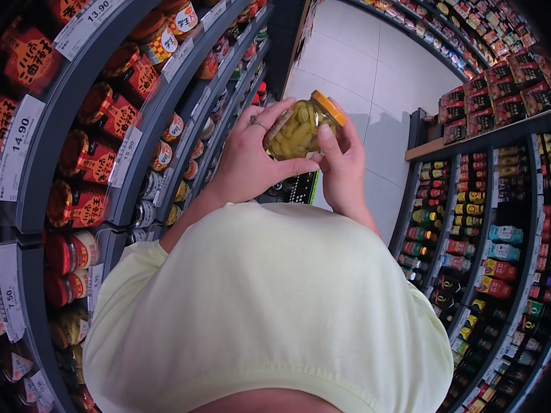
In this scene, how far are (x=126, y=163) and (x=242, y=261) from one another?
0.264 meters

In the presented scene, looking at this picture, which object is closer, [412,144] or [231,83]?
[231,83]

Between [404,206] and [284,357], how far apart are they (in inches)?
66.76

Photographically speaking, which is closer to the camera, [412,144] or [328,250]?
[328,250]

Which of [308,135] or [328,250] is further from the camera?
[308,135]

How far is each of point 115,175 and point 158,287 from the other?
0.208m

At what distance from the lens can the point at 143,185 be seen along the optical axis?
1.254ft

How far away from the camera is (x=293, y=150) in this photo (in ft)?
0.796

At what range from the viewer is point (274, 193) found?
127.2 centimetres

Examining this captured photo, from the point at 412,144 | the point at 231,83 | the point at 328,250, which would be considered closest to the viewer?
the point at 328,250

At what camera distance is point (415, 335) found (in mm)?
142

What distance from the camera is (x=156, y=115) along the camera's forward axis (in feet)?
0.958

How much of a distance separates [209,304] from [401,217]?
1.685 meters

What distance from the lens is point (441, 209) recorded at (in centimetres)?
119.2

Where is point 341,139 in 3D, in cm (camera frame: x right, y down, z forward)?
(8.9, -9.0, 26.4)

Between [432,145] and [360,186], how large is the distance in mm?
1597

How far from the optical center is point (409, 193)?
1.460 meters

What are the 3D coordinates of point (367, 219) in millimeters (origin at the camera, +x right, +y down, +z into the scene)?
(127, 17, 270)

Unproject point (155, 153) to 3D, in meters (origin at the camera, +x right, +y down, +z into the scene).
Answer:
(-0.253, -0.115, 0.384)

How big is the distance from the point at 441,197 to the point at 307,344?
159.2 centimetres

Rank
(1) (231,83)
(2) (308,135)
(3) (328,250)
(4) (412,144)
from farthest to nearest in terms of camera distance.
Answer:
(4) (412,144)
(1) (231,83)
(2) (308,135)
(3) (328,250)

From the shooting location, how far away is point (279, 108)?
0.228m

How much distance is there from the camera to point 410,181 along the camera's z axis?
147.2cm
